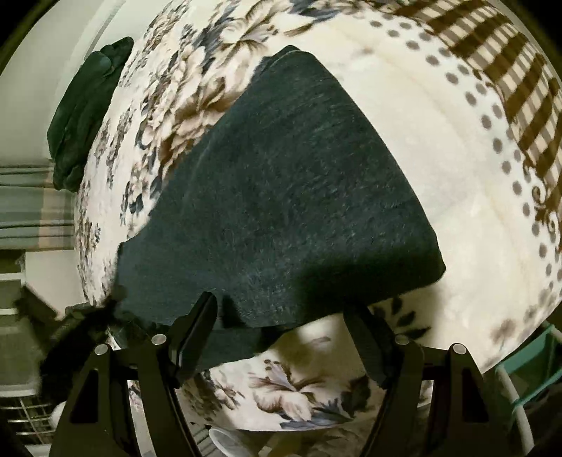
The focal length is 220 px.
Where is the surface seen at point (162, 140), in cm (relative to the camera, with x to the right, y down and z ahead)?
(-15.6, -12.8, 23.5)

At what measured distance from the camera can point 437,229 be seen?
11.4 centimetres

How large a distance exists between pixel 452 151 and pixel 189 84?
0.967 feet

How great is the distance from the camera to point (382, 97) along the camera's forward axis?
11.2 cm

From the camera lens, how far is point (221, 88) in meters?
0.179

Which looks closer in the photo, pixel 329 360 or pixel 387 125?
pixel 387 125

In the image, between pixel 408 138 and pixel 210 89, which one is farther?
pixel 210 89

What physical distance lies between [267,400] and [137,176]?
36.6 centimetres

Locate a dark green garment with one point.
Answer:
[84, 116]

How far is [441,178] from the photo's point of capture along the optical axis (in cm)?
10.5

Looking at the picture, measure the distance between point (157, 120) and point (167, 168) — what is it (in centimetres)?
10.9

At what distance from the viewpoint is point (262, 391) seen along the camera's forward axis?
0.204m

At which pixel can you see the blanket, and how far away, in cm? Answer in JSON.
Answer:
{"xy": [404, 116], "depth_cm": 10.8}

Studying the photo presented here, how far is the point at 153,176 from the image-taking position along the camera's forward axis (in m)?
0.243

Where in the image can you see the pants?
(288, 197)

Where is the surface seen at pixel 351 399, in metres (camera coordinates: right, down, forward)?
(0.066, 0.151, 0.151)

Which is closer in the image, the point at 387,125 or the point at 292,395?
the point at 387,125

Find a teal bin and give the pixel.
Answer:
(534, 366)

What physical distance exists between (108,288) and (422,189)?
607 mm

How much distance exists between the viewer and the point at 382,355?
6.1 centimetres

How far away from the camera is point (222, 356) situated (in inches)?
7.73
